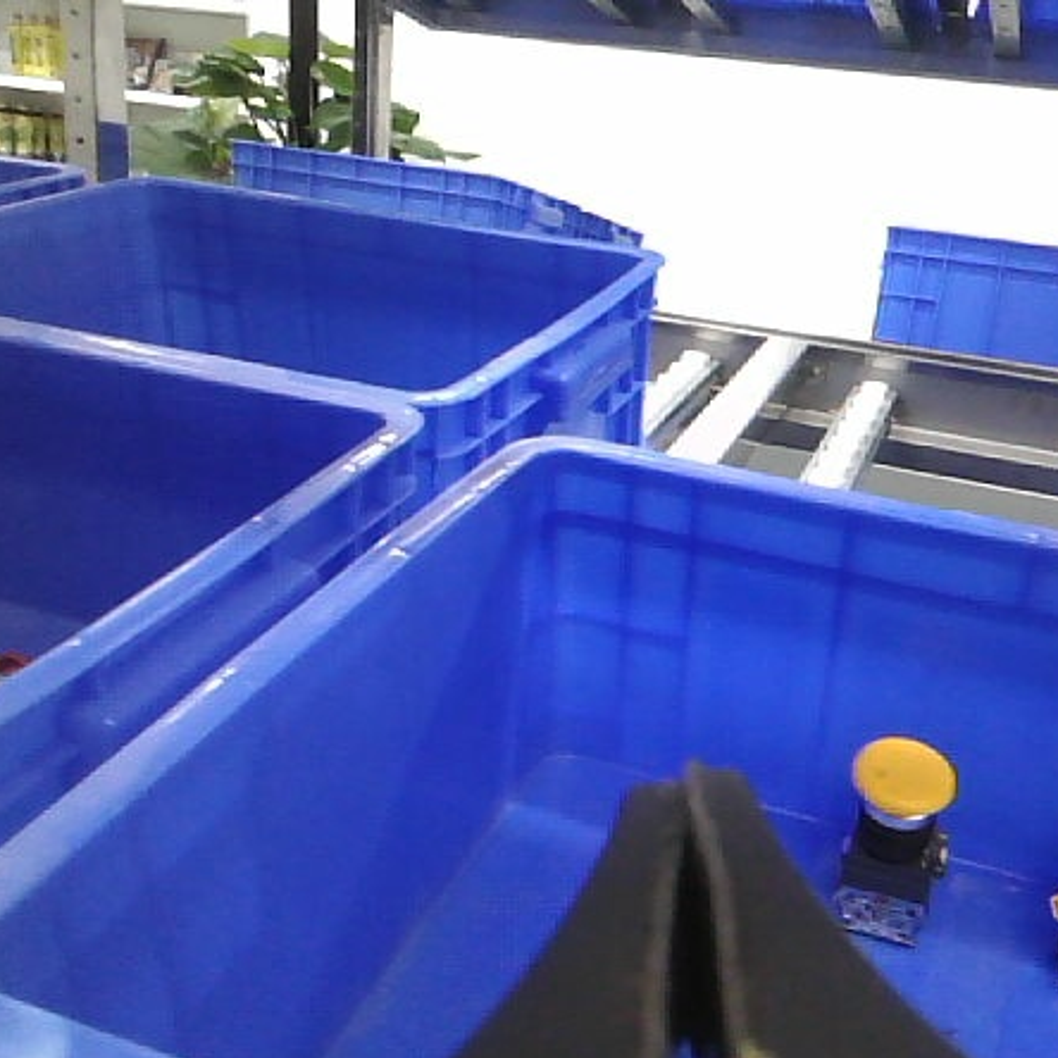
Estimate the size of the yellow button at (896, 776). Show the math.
Actual span ≈ 3.8 cm
Opposite edges: (854, 776), (956, 776)
Span in the image = 956 - 854 = 102 px
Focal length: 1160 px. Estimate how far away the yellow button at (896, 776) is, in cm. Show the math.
Distance from the camera = focal length * actual span / span in the image = 1160 * 3.8 / 102 = 43.2 cm
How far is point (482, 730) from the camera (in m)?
0.470
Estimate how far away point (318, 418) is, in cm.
49.5
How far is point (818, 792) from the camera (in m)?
0.502
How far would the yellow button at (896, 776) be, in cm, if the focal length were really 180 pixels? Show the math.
Distance from the camera = focal length * actual span / span in the image = 180 * 3.8 / 102 = 6.7 cm
